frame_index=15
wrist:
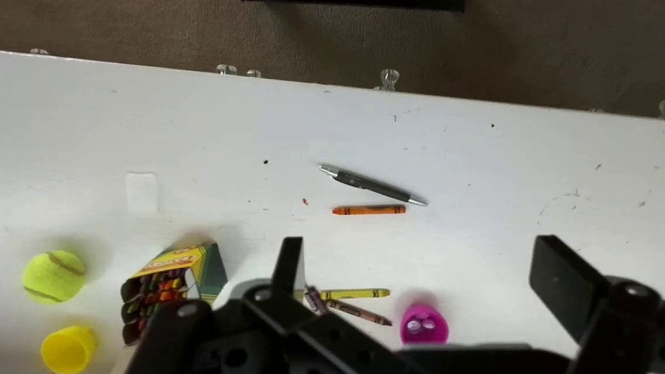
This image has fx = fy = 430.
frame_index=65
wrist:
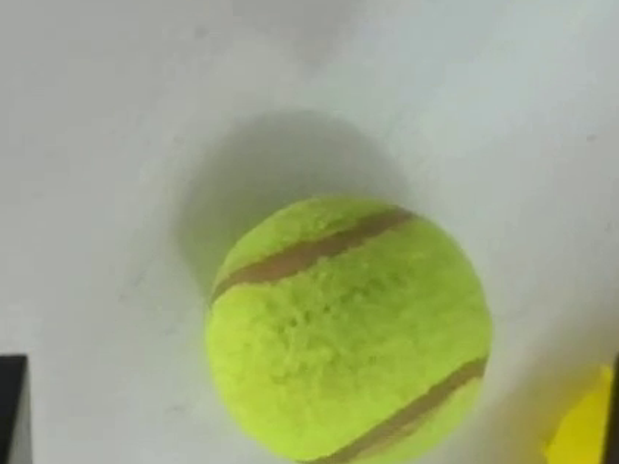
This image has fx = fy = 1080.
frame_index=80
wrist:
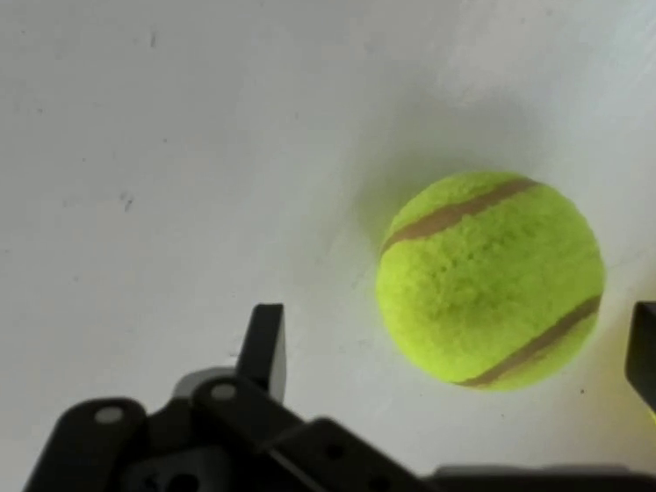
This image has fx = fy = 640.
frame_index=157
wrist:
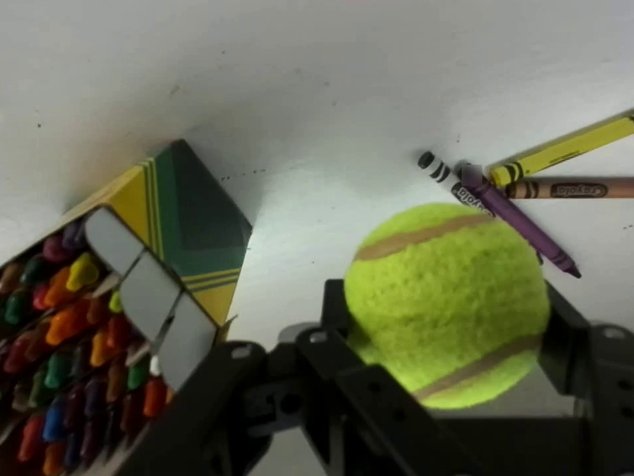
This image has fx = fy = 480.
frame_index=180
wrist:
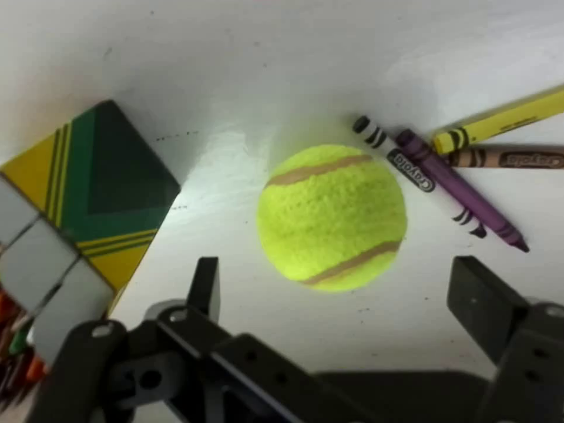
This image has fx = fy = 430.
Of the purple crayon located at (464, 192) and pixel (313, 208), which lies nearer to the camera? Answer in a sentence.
Between the purple crayon located at (464, 192) and pixel (313, 208), the lens is nearest to pixel (313, 208).
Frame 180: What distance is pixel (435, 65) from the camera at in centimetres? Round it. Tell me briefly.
The scene depth at pixel (435, 65) is 20 cm.
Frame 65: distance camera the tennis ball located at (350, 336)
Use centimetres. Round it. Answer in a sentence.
The distance between the lens and the tennis ball located at (350, 336) is 23 cm.
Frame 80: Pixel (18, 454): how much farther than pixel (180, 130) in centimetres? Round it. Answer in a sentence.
The depth gap between pixel (180, 130) and the farther pixel (18, 454) is 5 cm.
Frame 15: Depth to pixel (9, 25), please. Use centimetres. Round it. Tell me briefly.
Along the camera's viewing axis, pixel (9, 25) is 146 cm out.
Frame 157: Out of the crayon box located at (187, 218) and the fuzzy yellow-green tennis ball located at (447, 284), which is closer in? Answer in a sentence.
Between the crayon box located at (187, 218) and the fuzzy yellow-green tennis ball located at (447, 284), the one more in the foreground is the fuzzy yellow-green tennis ball.
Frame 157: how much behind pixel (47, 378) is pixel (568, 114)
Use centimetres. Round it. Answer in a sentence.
Seen from the camera, pixel (568, 114) lies further off than pixel (47, 378) by about 8 cm.
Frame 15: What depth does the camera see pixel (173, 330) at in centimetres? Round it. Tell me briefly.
Pixel (173, 330) appears at a camera distance of 10 cm.
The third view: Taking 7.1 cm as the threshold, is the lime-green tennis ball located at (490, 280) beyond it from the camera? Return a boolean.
true
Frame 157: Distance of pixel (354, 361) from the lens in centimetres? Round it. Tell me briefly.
Measured from the camera, pixel (354, 361) is 11 cm away.
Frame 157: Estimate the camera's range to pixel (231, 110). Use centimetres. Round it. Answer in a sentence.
Judging by eye, pixel (231, 110) is 23 cm from the camera.
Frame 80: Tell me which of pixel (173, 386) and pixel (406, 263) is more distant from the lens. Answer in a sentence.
Ranking pixel (173, 386) and pixel (406, 263) by depth, the farther comes out as pixel (173, 386).
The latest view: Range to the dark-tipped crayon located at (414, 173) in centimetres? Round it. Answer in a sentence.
Judging by eye, the dark-tipped crayon located at (414, 173) is 22 cm from the camera.
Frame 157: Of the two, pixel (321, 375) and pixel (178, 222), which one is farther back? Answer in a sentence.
Of the two, pixel (321, 375) and pixel (178, 222), the farther is pixel (178, 222).
